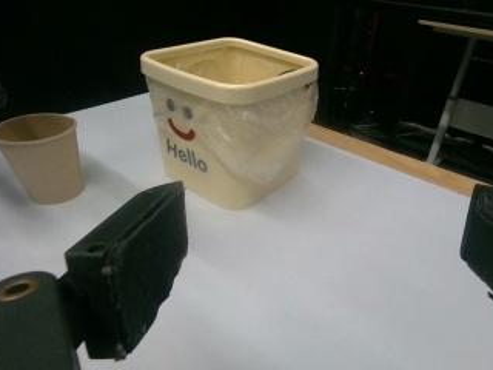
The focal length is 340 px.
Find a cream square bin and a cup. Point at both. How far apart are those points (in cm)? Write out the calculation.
Cream square bin: at (227, 122), depth: about 32.4 cm
Cup: at (37, 158), depth: about 33.4 cm
Offset in the image plane: about 19.6 cm
Depth offset = 33.4 - 32.4 = 1.0 cm
Distance = sqrt(offset in the image plane^2 + depth offset^2) = sqrt(19.6^2 + 1.0^2) = 19.6 cm
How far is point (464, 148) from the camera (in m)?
2.11
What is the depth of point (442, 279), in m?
0.33
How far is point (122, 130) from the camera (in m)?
0.54
